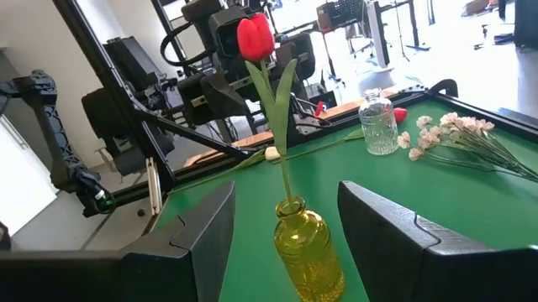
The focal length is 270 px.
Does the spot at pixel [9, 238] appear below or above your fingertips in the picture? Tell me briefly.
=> The spot at pixel [9, 238] appears below the fingertips in the picture.
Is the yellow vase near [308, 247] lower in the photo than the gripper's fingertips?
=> Yes.
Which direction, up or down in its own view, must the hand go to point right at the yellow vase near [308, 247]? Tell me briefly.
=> The answer is down.
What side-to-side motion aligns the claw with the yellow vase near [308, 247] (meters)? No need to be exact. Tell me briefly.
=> That's 0.03 meters right.
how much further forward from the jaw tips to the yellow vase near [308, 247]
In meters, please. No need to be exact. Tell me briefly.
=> Close to 0.13 meters.
